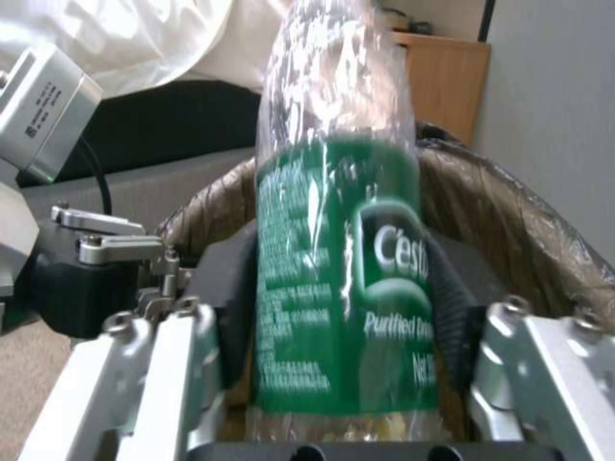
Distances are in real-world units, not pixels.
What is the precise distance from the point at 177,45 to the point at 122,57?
0.328 feet

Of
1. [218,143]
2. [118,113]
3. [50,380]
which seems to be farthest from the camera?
[218,143]

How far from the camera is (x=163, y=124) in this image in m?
0.715

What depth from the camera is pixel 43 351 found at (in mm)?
545

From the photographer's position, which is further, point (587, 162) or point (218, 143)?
point (218, 143)

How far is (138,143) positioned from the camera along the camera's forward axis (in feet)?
2.280

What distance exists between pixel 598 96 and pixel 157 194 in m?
0.932

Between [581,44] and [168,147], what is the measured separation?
2.891 ft

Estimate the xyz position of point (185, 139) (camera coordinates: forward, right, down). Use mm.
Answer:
(762, -298, -166)

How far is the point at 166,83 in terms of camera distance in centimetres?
68.4

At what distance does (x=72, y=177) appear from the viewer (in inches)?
25.22

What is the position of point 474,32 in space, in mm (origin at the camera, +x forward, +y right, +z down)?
(744, 403, -356)

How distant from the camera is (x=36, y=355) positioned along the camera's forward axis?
1.770ft

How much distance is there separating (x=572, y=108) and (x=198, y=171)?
2.724 feet

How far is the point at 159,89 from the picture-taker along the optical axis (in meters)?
0.680

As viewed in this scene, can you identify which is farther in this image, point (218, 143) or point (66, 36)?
point (218, 143)

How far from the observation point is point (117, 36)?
558 mm

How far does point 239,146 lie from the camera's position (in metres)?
0.866

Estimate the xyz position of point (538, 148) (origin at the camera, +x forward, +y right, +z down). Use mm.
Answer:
(685, 514, -135)

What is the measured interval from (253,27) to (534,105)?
26.00 inches

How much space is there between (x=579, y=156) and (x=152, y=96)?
903 millimetres

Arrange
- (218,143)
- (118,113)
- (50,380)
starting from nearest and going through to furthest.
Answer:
(50,380)
(118,113)
(218,143)
